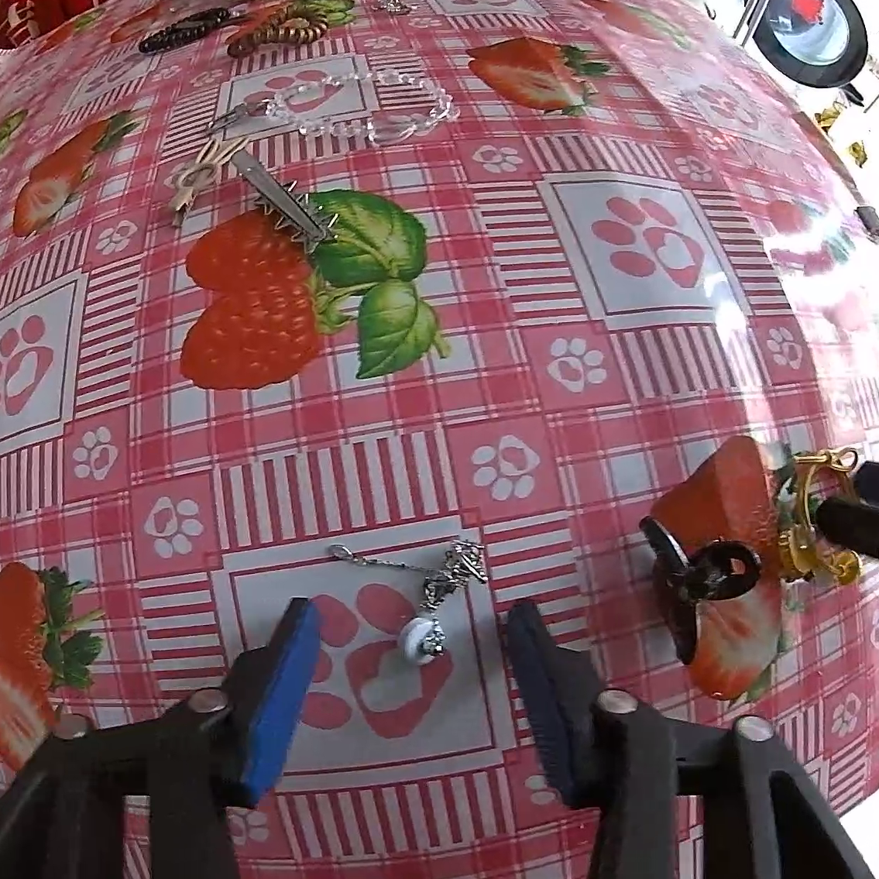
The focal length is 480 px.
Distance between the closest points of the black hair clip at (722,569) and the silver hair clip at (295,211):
12.8 centimetres
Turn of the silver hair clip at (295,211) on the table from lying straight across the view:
46 degrees
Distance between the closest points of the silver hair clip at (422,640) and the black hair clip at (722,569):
4.3 centimetres
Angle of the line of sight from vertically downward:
16 degrees
